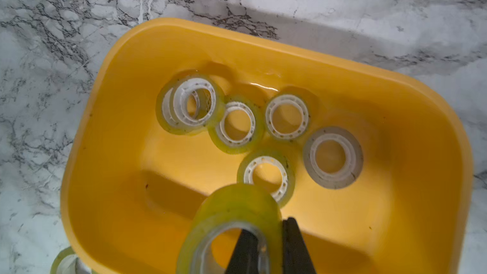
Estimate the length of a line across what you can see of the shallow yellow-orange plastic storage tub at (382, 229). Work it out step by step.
Real size ≈ 24.9 cm
Edge pixels: (74, 140), (464, 228)
Size in the image = √((464 - 74)² + (228 - 140)²) = 400 px
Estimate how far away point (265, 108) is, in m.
0.20
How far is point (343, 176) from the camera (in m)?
0.17
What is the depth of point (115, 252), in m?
0.15
